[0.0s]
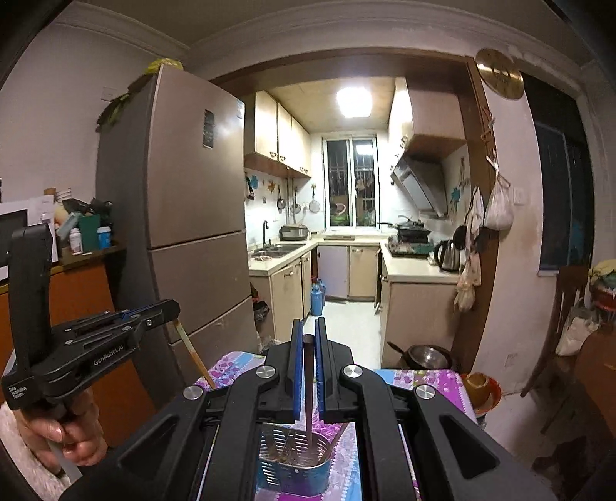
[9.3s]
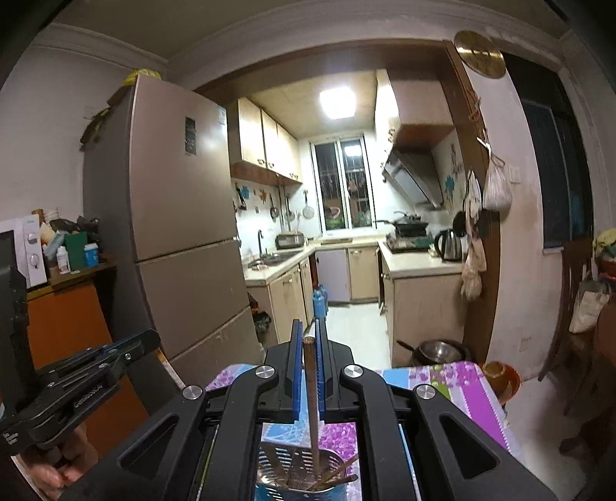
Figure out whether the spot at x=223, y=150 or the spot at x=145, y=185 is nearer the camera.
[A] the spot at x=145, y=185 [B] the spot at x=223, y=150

[A] the spot at x=145, y=185

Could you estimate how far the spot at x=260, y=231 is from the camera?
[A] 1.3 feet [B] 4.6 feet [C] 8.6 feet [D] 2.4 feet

[C] 8.6 feet

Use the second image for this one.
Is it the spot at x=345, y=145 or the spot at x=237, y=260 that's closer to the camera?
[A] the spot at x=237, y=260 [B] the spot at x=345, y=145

[A] the spot at x=237, y=260

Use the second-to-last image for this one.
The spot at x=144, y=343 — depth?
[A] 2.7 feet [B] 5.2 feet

[A] 2.7 feet

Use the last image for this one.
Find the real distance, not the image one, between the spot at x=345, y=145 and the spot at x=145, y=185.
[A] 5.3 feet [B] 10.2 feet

[B] 10.2 feet

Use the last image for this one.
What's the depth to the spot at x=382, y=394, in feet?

0.2 feet

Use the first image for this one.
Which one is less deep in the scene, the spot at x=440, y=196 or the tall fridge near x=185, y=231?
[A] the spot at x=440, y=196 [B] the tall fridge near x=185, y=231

[B] the tall fridge near x=185, y=231

